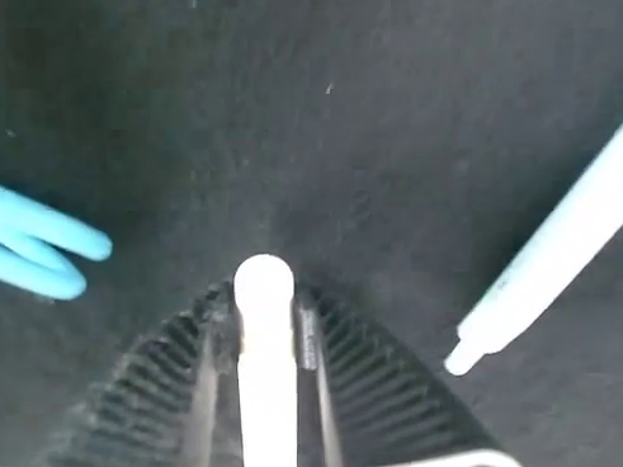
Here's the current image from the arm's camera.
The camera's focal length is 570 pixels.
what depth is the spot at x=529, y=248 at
Roughly 13.3 cm

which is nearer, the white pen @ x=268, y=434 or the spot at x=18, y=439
The white pen @ x=268, y=434

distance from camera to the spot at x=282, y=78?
Roughly 12.1 cm

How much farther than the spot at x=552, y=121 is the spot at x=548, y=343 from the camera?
Roughly 2.5 cm

